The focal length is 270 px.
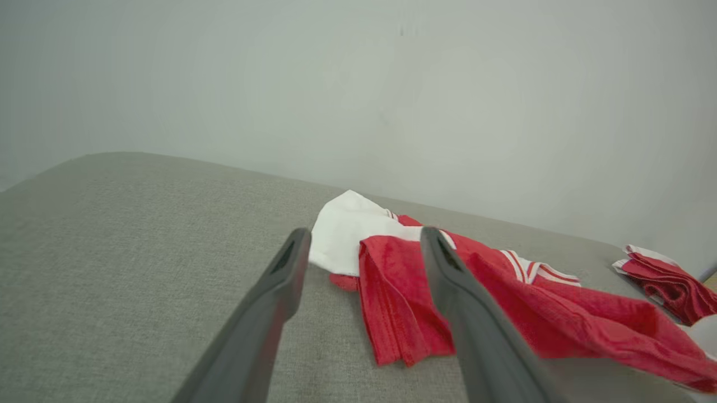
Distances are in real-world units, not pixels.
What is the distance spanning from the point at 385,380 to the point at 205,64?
604 millimetres

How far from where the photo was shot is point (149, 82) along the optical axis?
1.694ft

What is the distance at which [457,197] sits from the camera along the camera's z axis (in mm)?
711

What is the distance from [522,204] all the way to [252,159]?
0.71 m

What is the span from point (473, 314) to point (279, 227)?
0.25 metres

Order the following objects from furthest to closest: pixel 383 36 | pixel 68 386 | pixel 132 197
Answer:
pixel 383 36 > pixel 132 197 > pixel 68 386

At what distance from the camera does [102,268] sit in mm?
200

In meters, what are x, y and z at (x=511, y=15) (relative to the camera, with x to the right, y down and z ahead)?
(0.301, -0.388, 0.518)

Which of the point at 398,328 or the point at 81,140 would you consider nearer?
the point at 398,328

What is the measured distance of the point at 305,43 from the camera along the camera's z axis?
1.680ft

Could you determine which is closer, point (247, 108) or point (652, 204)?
point (247, 108)

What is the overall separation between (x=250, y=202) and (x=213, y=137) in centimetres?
35.1

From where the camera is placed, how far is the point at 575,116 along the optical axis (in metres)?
0.63

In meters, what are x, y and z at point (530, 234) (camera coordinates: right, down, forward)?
(0.304, 0.037, 0.476)

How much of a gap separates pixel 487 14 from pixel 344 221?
21.49 inches

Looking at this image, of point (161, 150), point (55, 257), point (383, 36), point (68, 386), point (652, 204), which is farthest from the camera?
point (652, 204)

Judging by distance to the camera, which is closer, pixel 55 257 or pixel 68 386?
pixel 68 386

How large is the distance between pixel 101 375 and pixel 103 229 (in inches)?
5.72

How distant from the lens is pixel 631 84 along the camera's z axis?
1.969 feet

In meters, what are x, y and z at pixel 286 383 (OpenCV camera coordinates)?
(-0.044, 0.105, 0.166)

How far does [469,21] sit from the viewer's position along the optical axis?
0.52 meters

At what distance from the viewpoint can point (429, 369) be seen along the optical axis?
0.648ft

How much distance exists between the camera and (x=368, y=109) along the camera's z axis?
58.2 centimetres
